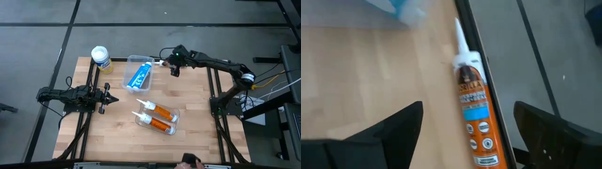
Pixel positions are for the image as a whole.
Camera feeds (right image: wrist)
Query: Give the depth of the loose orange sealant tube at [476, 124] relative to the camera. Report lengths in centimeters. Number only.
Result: 22.9
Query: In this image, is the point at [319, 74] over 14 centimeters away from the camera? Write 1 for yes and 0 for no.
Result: 1
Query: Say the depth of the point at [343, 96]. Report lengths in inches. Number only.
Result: 8.1
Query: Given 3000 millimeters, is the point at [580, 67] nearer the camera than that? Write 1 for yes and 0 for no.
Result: 1
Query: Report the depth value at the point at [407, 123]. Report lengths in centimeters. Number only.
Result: 7.8
